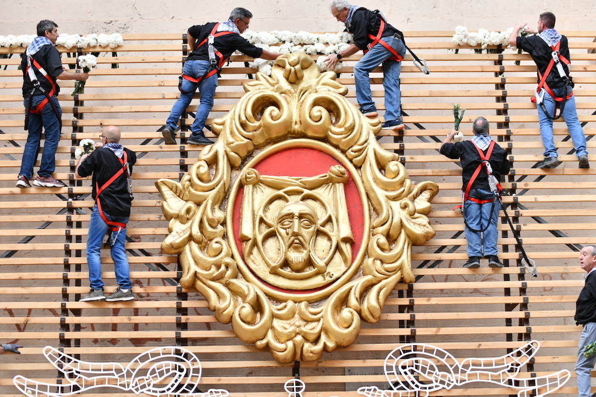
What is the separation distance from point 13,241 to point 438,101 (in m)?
4.07

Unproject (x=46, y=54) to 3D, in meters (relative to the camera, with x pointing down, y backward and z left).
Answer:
(-1.24, -17.85, 2.15)

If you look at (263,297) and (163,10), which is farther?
(163,10)

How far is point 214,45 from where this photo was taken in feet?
59.0

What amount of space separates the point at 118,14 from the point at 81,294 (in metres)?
3.54

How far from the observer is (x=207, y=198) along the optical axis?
56.1ft

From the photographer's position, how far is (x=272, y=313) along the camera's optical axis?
1649cm

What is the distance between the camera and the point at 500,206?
17316mm

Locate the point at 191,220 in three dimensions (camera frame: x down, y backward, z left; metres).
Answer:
(0.18, -17.05, 0.87)

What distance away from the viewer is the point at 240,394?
16308 mm

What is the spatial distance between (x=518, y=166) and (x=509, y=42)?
1.11m

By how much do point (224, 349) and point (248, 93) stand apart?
2.36 m

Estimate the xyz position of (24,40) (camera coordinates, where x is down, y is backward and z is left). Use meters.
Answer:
(-1.40, -18.36, 2.41)

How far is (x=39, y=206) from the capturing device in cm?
1765

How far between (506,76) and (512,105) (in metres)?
0.66

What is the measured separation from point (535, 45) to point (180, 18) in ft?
11.6

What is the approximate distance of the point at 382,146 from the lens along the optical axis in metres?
17.8

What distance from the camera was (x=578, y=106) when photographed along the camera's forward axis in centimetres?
1830

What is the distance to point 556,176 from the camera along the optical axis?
728 inches
